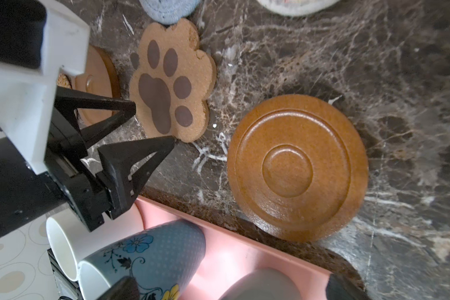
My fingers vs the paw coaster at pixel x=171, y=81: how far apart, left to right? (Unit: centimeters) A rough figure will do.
left 6
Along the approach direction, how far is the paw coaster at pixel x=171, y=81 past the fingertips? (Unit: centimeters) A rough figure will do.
16
